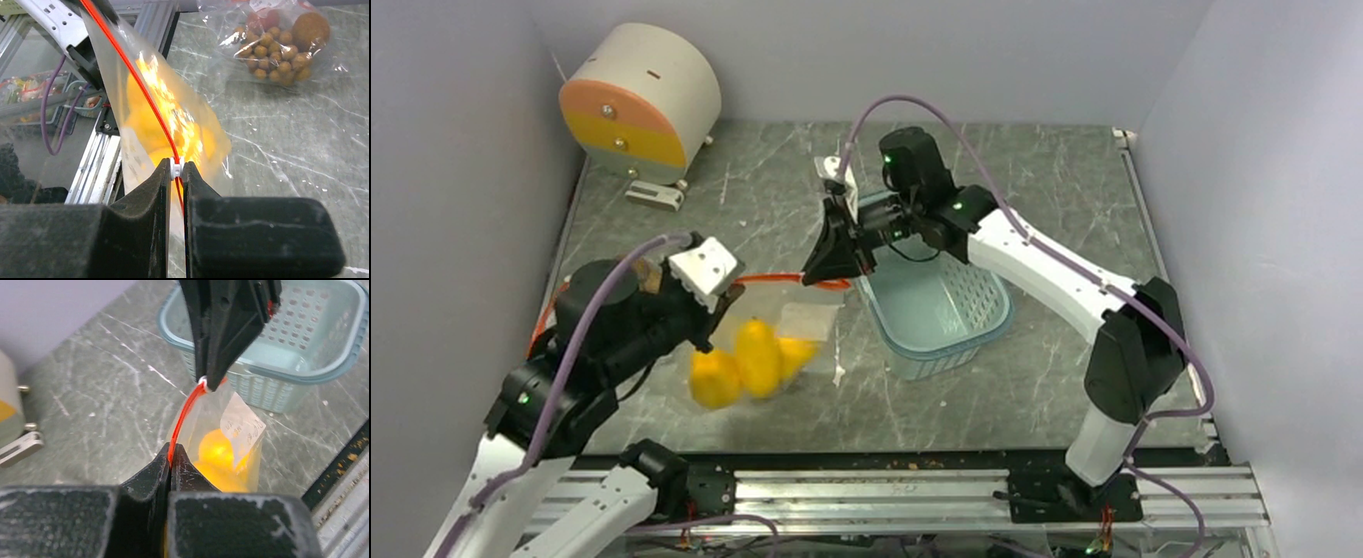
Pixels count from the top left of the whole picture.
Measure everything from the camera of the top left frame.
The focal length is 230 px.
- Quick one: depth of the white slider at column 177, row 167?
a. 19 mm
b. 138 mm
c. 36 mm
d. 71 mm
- b.
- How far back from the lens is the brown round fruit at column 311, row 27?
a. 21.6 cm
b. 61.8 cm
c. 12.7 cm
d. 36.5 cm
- d.
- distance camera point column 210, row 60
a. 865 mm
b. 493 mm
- b.
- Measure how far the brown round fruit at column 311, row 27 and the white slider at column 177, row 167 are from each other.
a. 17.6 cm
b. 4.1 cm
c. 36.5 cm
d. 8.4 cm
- c.
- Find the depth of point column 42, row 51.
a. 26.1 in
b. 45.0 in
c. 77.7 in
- a.
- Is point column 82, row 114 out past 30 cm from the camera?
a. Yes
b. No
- a.
